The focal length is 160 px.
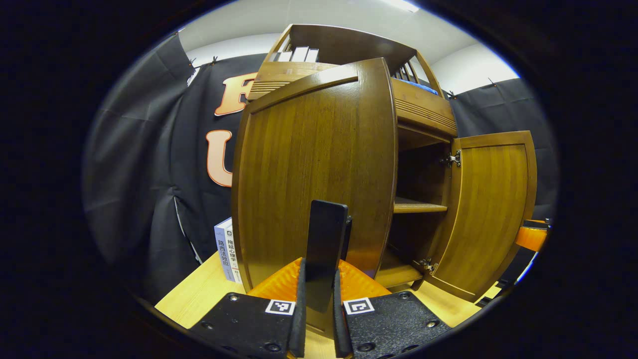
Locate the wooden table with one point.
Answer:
[199,293]

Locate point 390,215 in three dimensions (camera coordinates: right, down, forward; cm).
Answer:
(6.1, 3.1, 12.3)

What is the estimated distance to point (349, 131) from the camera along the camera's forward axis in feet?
0.495

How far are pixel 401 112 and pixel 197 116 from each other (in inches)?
38.90

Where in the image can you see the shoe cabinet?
(423, 115)

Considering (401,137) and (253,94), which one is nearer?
(253,94)

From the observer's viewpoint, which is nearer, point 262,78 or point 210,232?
point 262,78

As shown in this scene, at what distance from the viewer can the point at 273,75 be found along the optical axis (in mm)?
280

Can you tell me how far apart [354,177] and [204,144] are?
0.858 metres

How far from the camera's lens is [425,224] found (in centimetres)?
42.9

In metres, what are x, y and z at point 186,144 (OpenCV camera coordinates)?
(-0.726, -0.240, 0.639)

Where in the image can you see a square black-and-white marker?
(279, 306)

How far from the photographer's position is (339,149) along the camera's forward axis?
0.520 ft

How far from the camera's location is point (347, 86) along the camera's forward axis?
0.494ft

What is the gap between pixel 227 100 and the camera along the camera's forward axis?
2.121ft

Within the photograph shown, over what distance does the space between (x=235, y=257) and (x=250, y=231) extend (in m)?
0.262

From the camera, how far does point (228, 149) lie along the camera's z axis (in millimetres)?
682

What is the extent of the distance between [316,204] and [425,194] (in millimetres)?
496

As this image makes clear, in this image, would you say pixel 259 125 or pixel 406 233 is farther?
pixel 406 233

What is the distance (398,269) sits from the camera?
42.8 cm
